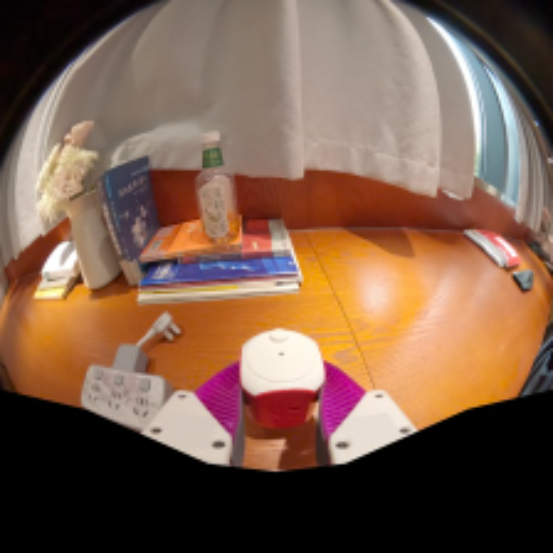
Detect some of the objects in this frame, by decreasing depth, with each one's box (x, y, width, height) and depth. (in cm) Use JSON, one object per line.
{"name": "orange book", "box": [141, 220, 101, 44], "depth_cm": 40.1}
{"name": "blue book", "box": [138, 257, 161, 29], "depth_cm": 36.6}
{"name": "clear glass bottle", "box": [195, 131, 44, 113], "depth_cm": 31.8}
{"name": "dark blue book", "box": [99, 158, 61, 126], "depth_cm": 30.8}

